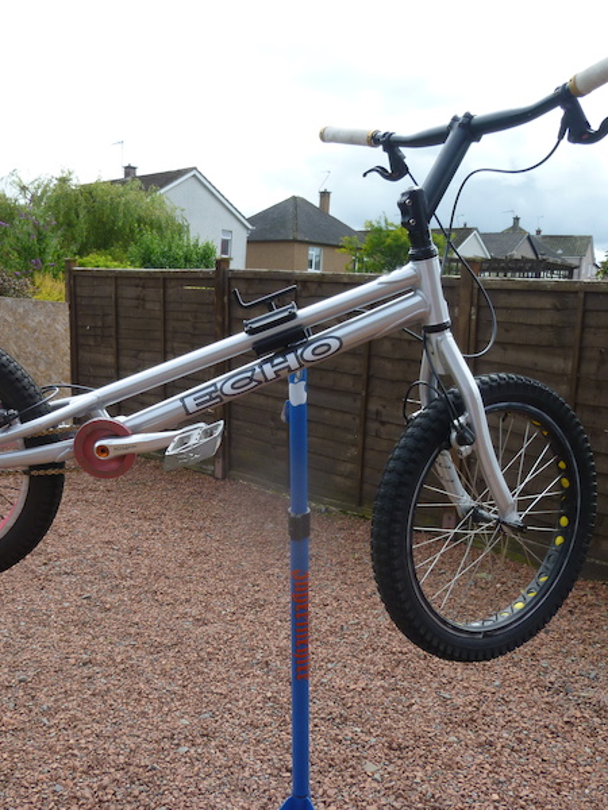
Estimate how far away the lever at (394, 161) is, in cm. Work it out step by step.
Edge pixels: (387, 139), (364, 176)
Real size ≈ 8.3 cm
Apparent size = sqrt((387 - 364)^2 + (176 - 139)^2) = 44 px
Focal length ≈ 780 px
Distance from the camera = focal length * real size / apparent size = 780 * 8.3 / 44 = 147.1 cm
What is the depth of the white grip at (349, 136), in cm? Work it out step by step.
Edge pixels: (318, 134), (379, 139)
Real size ≈ 11.8 cm
Apparent size = sqrt((379 - 318)^2 + (139 - 134)^2) = 61 px
Distance from the camera = focal length * real size / apparent size = 780 * 11.8 / 61 = 150.9 cm
